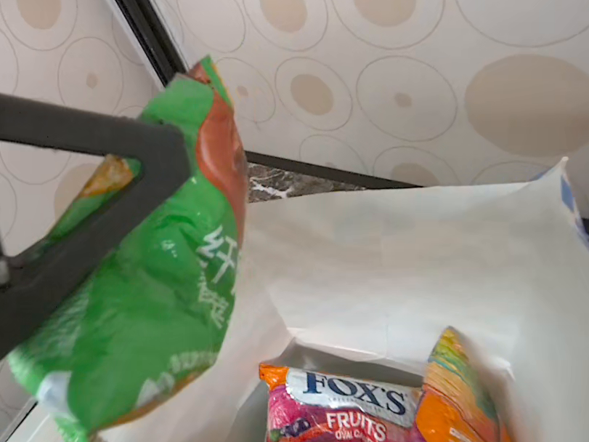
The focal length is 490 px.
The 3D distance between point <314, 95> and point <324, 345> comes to 309 millimetres.
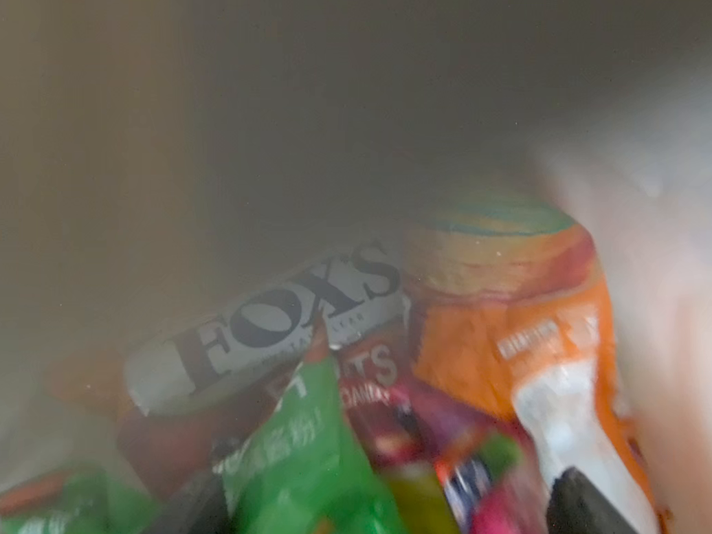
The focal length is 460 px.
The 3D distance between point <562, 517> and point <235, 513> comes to 63 millimetres.
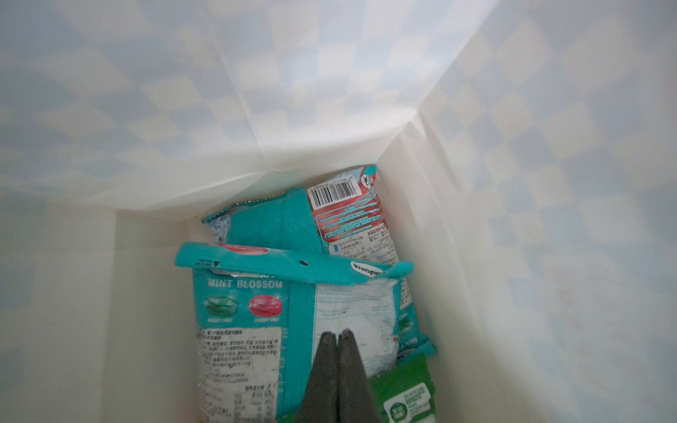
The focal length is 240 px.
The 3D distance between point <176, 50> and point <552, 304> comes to 128 millimetres.
